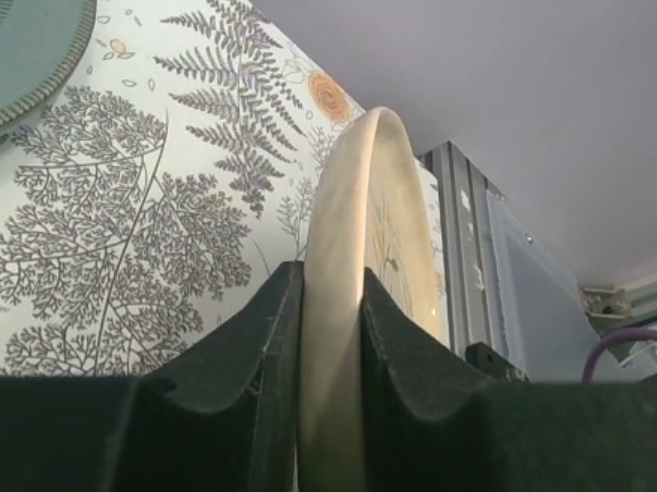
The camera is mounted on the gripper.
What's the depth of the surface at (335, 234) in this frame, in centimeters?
13.0
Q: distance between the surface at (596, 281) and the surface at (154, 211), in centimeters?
53.6
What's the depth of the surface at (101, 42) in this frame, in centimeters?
24.8
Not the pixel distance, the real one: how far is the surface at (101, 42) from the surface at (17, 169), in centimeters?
8.2
